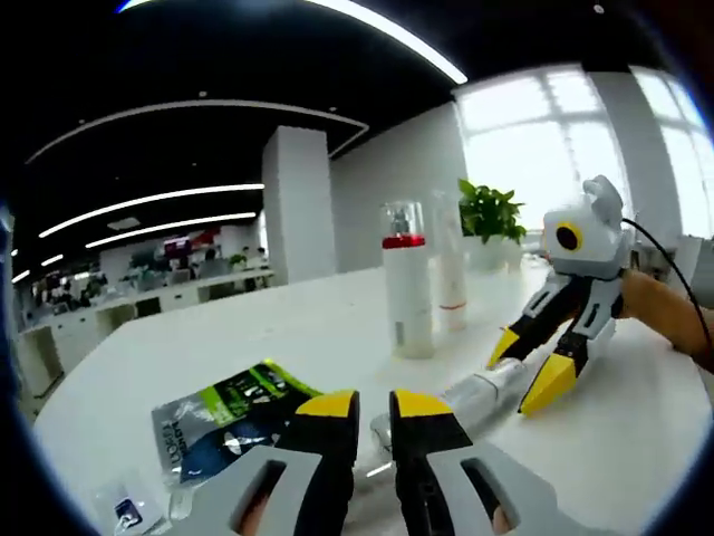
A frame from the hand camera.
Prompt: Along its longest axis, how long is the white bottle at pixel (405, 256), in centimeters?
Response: 16.3 cm

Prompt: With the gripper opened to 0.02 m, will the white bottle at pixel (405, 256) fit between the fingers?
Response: nope

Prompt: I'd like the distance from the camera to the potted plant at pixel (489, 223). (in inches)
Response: 31.4 in

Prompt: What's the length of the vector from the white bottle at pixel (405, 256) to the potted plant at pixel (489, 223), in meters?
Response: 0.733 m

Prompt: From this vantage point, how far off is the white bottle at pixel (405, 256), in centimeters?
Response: 22.9 cm

